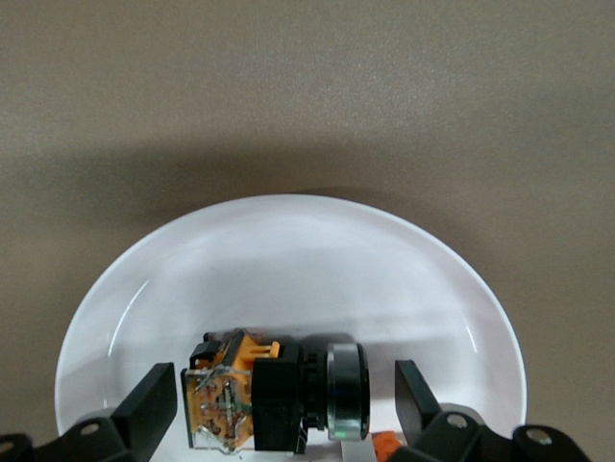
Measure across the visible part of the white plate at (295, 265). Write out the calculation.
Actual size ≈ 16.0 cm
Opposite edges: (75, 313), (505, 316)
Apparent size = √((505 − 75)² + (316 − 313)²) = 430 px
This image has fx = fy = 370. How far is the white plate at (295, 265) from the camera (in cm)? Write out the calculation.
Distance from the camera = focal length × actual size / apparent size = 370 × 16.0 / 430 = 13.8 cm
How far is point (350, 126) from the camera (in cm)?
13.9
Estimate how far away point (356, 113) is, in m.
0.138
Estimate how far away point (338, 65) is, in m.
0.134
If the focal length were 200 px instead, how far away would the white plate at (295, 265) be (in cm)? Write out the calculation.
Distance from the camera = focal length × actual size / apparent size = 200 × 16.0 / 430 = 7.4 cm
